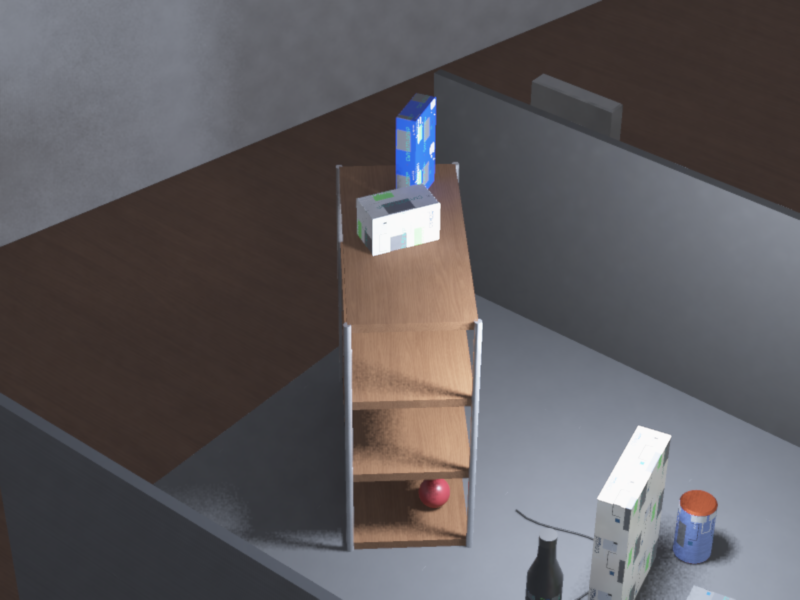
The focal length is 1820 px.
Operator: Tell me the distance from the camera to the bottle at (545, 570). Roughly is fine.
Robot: Roughly 2.9 m
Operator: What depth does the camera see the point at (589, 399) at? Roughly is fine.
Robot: Roughly 3.5 m
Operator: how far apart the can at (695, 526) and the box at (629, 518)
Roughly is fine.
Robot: Roughly 0.3 m
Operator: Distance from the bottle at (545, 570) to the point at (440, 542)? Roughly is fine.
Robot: Roughly 0.3 m
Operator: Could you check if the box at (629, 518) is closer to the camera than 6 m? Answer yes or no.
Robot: Yes
